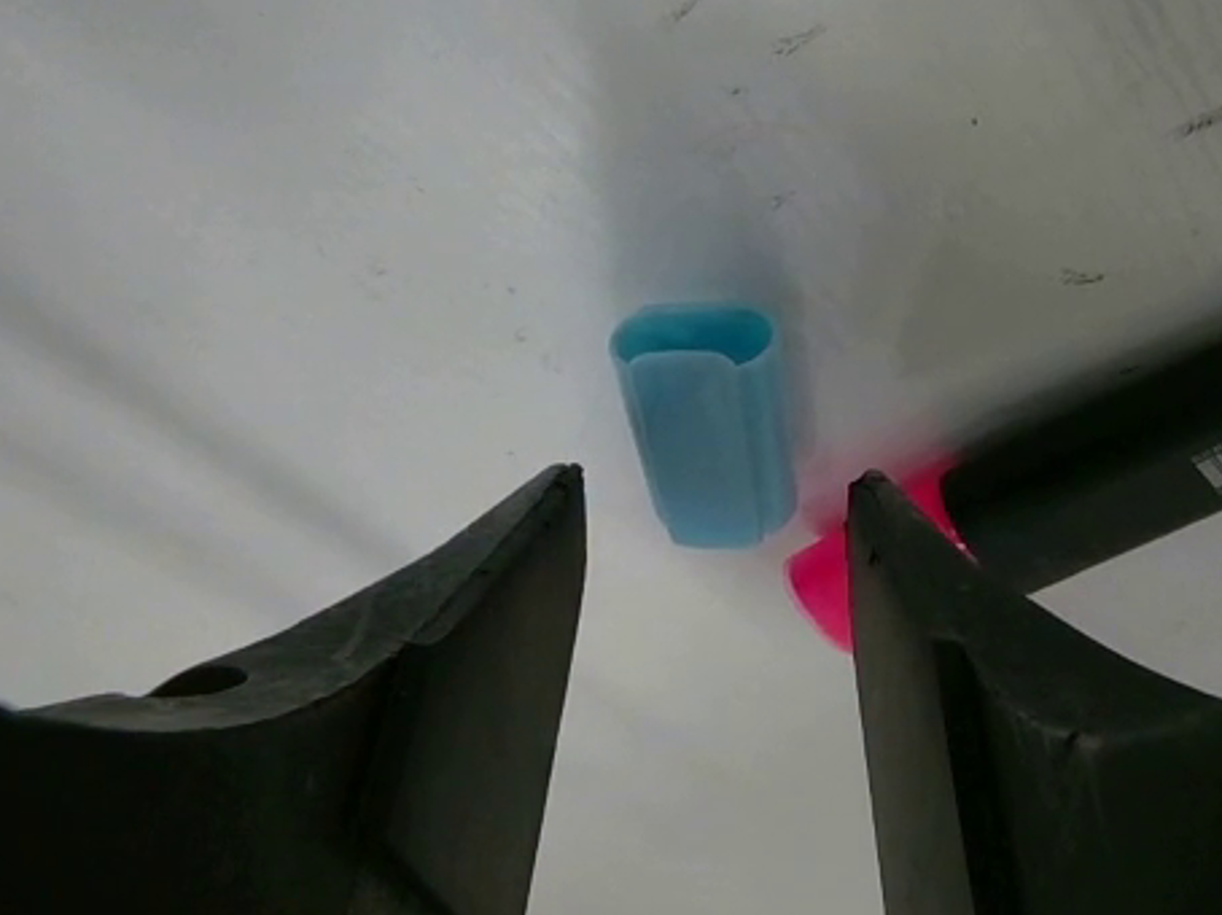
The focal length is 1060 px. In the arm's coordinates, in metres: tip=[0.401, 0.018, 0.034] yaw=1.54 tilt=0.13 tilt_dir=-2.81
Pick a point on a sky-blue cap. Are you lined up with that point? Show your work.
Sky-blue cap: pixel (695, 367)
Spot straight below the gripper: (713, 474)
Error right in the image ~ -0.002 m
Error up in the image ~ 0.020 m
Image right, in the arm's axes = (cos(yaw), sin(yaw)) = (cos(1.54), sin(1.54)) = (0.031, 1.000)
Image up, in the arm's axes = (-sin(yaw), cos(yaw)) = (-1.000, 0.031)
Move = error right * image right + error up * image up = -0.002 * (0.031, 1.000) + 0.020 * (-1.000, 0.031) = (-0.020, -0.001) m
Goal = tip + move = (0.401, 0.018) + (-0.020, -0.001) = (0.381, 0.017) m
Length of the move = sqrt((-0.020)**2 + (-0.001)**2) = 0.02002 m
Lined up (within 0.02 m)? 0.02002 >= 0.02, so no
